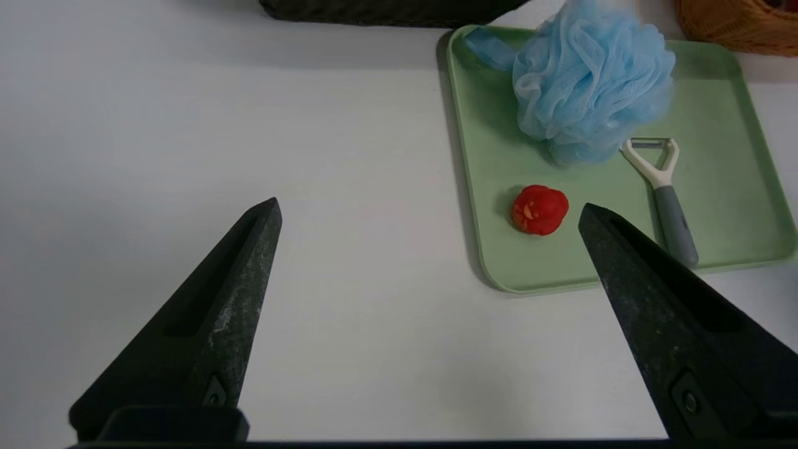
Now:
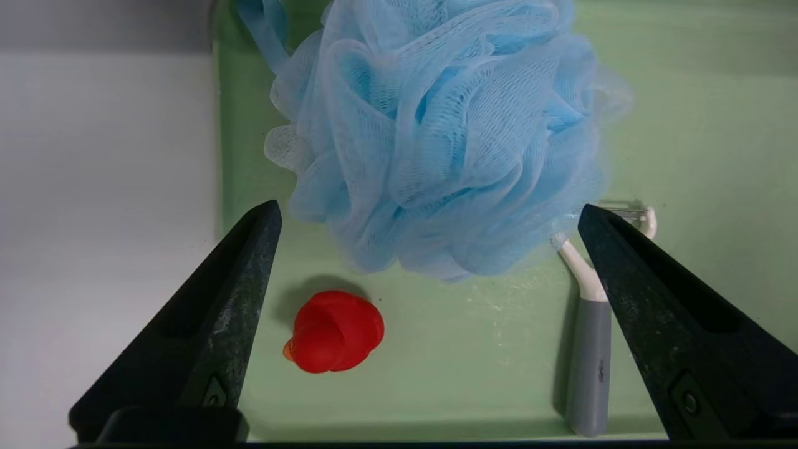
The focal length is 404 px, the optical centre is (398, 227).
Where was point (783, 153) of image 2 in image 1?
[717, 115]
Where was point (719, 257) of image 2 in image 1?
[711, 168]
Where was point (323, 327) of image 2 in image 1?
[543, 193]
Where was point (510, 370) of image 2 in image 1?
hidden
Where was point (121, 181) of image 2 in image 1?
[396, 134]
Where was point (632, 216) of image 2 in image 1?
[660, 145]
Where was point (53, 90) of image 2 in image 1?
[355, 86]
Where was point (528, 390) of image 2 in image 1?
hidden
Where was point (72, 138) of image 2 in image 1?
[366, 111]
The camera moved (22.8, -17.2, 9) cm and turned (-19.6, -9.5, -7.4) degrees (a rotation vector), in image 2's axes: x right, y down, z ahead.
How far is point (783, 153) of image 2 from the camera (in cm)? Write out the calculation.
Match in image 1: (717, 115)
Lens distortion: small
Without the rotation = (717, 115) rotated by (19.6, 9.5, 7.4) degrees = (947, -30)
Disparity in y = -30 - 153 = -183 px
Pixels from centre = -30 - 227 = -257 px
Depth = (focal length × move down - pixels from centre × move ahead) / disparity = (404 × (-17.2) - (-257) × 9) / (-183) = (-6948.8 - (-2313)) / (-183) = -4635.8 / (-183) = 25.3 cm
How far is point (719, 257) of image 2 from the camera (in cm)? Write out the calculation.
Match in image 1: (711, 168)
Lens distortion: small
Without the rotation = (711, 168) rotated by (19.6, 9.5, 7.4) degrees = (899, 49)
Disparity in y = 49 - 257 = -208 px
Pixels from centre = 49 - 227 = -178 px
Depth = (focal length × move down - pixels from centre × move ahead) / disparity = (404 × (-17.2) - (-178) × 9) / (-208) = (-6948.8 - (-1602)) / (-208) = -5346.8 / (-208) = 25.7 cm
